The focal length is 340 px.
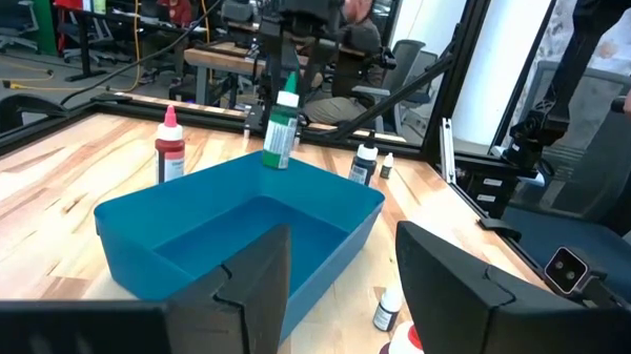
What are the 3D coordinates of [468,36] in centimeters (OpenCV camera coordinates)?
(31.1, -28.7, 69.0)

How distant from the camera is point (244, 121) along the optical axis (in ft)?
2.577

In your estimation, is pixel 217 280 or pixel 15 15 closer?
pixel 217 280

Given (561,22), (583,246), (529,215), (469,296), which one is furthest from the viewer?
(561,22)

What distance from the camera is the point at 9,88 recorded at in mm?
2992

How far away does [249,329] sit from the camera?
6.4cm

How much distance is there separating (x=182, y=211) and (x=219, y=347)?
13.66 inches

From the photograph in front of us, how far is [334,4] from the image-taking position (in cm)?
35.5

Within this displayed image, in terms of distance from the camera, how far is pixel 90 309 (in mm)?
34

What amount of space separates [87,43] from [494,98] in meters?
4.151

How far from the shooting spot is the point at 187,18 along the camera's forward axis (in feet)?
10.994

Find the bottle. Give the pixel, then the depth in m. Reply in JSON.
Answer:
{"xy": [282, 129], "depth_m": 0.417}

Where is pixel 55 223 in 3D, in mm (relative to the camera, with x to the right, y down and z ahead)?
(-278, 49, 360)

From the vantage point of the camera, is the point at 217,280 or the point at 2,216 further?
the point at 2,216

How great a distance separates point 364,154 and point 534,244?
1034 millimetres

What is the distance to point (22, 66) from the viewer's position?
11.541 ft

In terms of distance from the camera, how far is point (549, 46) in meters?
2.617

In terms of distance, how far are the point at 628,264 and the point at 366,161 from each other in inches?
50.57
